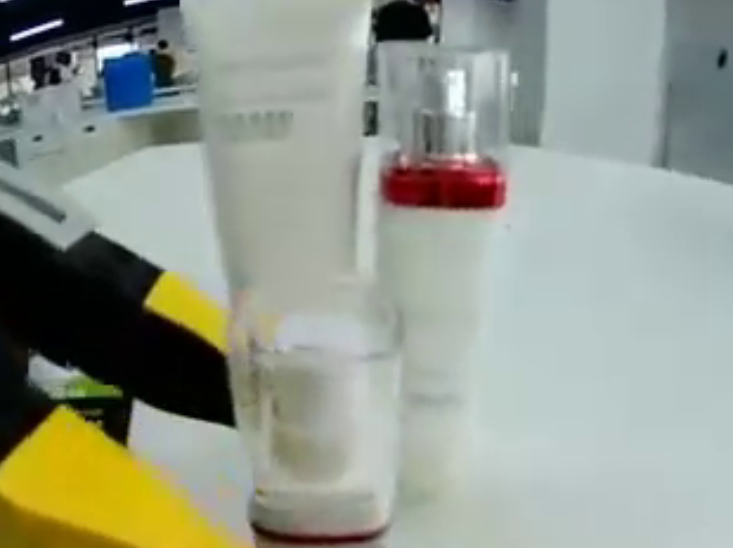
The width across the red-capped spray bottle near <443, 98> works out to 3.4 centimetres.
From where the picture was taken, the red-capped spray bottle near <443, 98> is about 12.5 centimetres away.
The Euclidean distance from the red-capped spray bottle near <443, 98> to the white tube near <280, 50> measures 5.0 centimetres.
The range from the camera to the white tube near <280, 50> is 12.8 centimetres.
